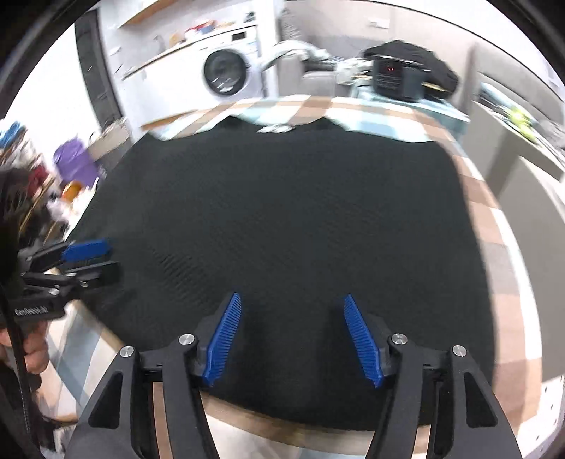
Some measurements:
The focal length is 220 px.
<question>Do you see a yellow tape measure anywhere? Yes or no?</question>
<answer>No.</answer>
<question>I'd like the distance from the camera to the black knitted garment near column 283, row 212. Measure in inches. Answer in a sentence.</question>
<answer>Seen from the camera, the black knitted garment near column 283, row 212 lies at a depth of 6.7 inches.</answer>
<question>Can you tell if the surface at column 301, row 291 is closer to the camera than the surface at column 358, row 103? Yes or no?</question>
<answer>Yes.</answer>
